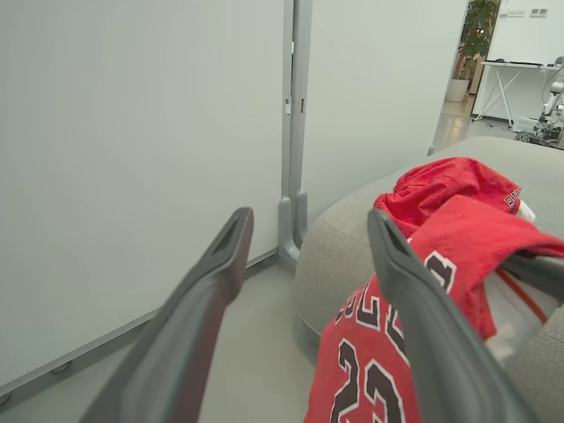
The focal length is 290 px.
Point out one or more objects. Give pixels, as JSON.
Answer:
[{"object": "jersey", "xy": [371, 364]}]

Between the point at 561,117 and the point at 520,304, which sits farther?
the point at 561,117

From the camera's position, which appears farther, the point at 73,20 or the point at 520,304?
the point at 73,20

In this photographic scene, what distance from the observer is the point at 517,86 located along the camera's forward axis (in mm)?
2799

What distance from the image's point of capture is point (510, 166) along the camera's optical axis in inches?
26.73

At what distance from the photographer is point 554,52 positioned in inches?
95.62

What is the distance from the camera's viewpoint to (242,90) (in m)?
0.592

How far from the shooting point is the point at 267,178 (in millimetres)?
732

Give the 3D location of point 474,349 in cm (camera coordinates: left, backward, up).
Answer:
(-4.0, -5.7, -2.9)

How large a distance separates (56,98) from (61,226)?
19.6cm

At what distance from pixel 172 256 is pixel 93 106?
324 mm

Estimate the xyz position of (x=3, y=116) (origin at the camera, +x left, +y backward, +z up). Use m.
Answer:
(0.358, -0.369, 0.123)

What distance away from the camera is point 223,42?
0.524m

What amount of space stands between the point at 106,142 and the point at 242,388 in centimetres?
51.1

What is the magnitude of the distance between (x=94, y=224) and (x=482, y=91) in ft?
13.116

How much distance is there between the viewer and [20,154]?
1.304 feet

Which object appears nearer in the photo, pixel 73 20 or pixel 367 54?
pixel 73 20

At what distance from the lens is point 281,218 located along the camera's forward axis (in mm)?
815
